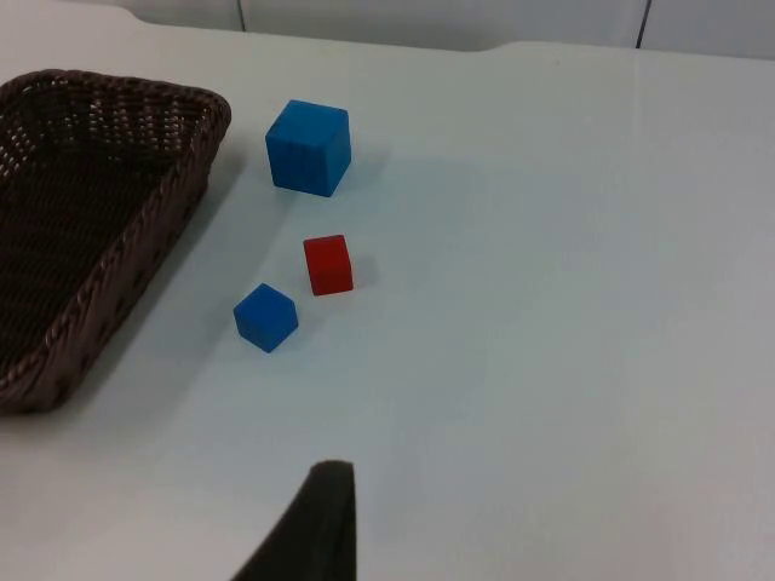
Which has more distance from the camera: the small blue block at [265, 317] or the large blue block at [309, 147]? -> Farther: the large blue block
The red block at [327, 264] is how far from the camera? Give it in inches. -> Maybe 19.9 in.
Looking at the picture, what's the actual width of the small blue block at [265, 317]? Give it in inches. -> Approximately 1.6 in.
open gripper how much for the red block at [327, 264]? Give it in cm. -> 2.9 cm
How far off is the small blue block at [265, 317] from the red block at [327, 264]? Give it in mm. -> Best guess: 60 mm.
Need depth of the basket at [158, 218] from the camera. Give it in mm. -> The depth is 505 mm.
